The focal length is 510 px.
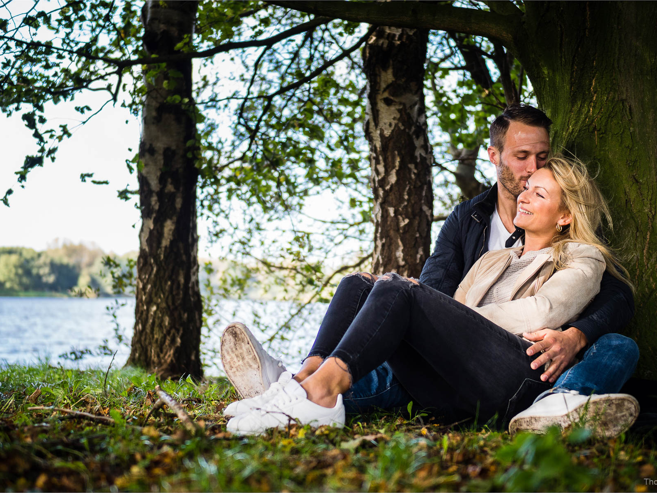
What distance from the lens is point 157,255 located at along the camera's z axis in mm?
5477

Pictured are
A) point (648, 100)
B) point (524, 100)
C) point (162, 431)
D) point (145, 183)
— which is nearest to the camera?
point (162, 431)

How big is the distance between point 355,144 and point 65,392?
18.9 ft

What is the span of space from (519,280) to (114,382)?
117 inches

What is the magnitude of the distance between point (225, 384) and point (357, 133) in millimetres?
4629

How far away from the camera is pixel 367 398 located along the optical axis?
272 centimetres

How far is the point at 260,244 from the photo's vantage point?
7.80m

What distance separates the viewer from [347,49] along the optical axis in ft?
19.1

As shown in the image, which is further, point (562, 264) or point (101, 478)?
point (562, 264)

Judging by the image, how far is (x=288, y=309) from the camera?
7765mm

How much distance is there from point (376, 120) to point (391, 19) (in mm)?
1503

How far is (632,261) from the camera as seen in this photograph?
9.70 feet

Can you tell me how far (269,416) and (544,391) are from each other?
120 cm

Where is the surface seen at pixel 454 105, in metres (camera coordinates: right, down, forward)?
(1.75, -1.95, 7.04)

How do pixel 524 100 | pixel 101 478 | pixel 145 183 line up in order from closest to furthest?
pixel 101 478 → pixel 145 183 → pixel 524 100

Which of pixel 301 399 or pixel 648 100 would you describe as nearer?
pixel 301 399

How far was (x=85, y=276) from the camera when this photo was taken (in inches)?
1979

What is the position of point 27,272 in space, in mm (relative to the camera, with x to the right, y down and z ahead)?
(-33343, 2848, 57247)

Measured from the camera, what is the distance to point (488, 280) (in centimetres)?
278

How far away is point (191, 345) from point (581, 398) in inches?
172

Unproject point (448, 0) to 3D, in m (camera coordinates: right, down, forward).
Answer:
(1.25, -2.57, 5.30)

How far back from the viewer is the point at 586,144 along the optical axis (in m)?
3.18
